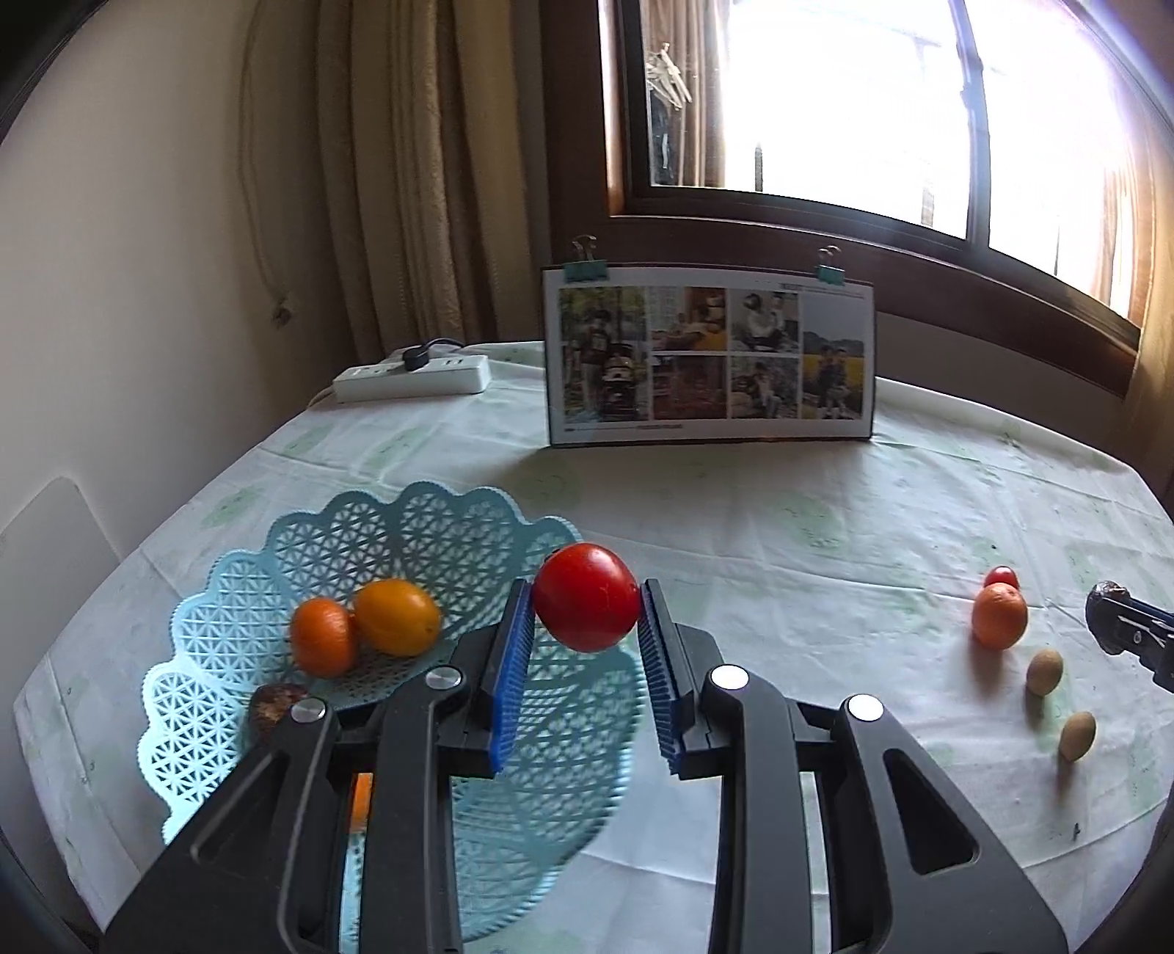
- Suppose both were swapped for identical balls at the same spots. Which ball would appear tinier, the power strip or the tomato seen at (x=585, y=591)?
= the power strip
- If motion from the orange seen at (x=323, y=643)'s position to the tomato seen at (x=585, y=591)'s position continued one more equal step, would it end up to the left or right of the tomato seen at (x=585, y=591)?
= right
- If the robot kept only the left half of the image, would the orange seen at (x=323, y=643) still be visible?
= yes
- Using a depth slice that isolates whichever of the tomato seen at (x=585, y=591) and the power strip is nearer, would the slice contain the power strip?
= no
